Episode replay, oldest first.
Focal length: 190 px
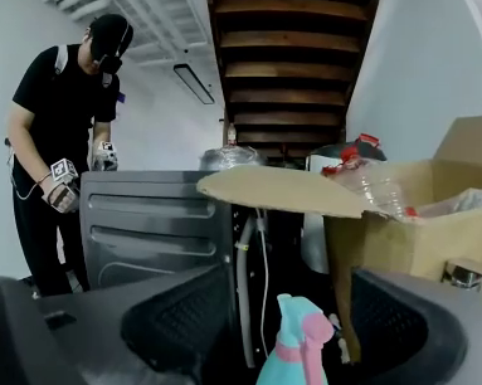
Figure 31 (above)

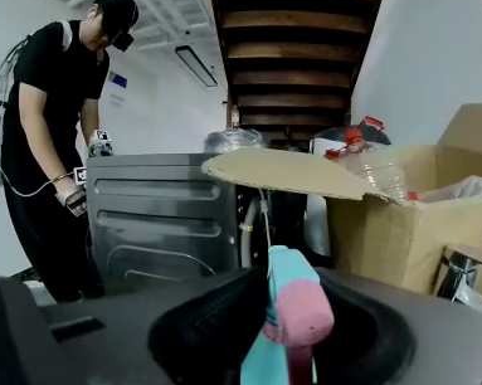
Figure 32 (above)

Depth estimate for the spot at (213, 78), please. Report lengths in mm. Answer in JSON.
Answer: {"estimate_mm": 2777}
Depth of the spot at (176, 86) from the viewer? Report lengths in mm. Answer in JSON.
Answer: {"estimate_mm": 2646}
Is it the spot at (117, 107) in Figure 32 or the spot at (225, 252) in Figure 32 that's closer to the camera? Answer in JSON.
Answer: {"estimate": "spot at (225, 252) in Figure 32"}
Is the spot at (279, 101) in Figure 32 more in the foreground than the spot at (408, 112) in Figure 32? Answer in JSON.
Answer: {"estimate": false}
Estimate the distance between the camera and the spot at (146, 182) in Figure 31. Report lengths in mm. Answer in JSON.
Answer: {"estimate_mm": 491}
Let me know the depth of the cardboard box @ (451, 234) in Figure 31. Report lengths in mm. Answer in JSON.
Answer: {"estimate_mm": 150}
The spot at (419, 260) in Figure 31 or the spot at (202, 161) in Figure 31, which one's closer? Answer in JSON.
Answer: {"estimate": "spot at (419, 260) in Figure 31"}
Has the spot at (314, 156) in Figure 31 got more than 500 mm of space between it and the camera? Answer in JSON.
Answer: {"estimate": true}
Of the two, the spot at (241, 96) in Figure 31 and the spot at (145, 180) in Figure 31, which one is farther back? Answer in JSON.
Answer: {"estimate": "spot at (241, 96) in Figure 31"}
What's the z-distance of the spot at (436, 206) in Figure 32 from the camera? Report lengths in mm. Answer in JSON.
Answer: {"estimate_mm": 159}
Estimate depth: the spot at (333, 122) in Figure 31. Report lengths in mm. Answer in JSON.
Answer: {"estimate_mm": 1728}
